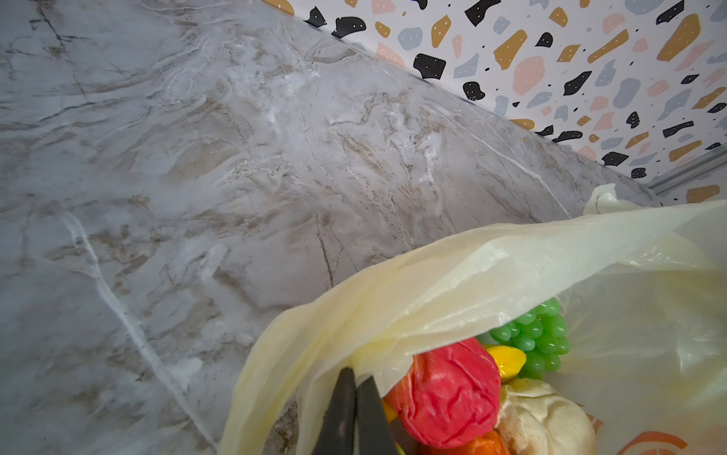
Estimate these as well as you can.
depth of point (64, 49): 21.5 centimetres
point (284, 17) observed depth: 34.2 centimetres
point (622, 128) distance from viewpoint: 51.8 centimetres
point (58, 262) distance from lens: 16.1 centimetres
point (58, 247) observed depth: 16.4 centimetres
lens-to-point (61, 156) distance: 18.4 centimetres
